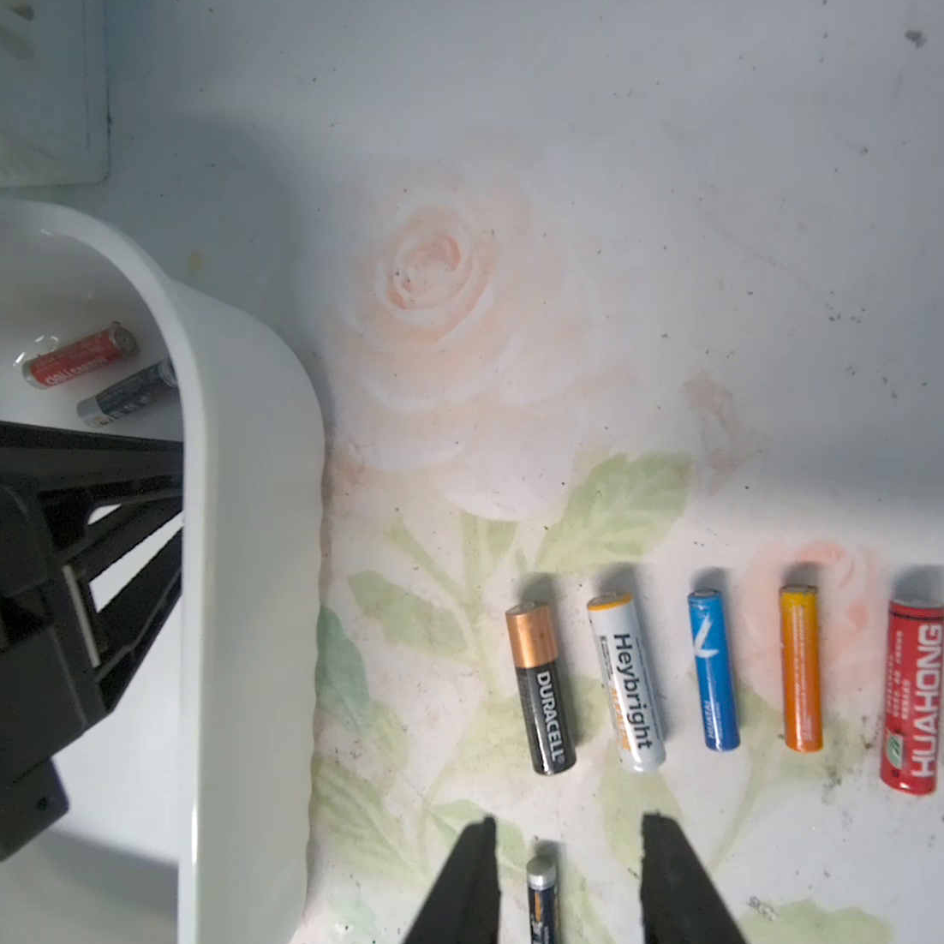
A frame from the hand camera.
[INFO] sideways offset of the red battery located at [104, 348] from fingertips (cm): 15.7 left
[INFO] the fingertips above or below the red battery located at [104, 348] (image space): below
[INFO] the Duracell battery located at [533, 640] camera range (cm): 17.3
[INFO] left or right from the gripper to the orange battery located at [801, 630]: right
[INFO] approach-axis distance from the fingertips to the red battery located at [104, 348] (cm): 13.9
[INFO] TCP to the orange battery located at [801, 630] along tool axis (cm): 6.7
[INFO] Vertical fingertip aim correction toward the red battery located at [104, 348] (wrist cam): up
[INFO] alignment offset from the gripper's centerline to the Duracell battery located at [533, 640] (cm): 0.6 left, 2.2 down
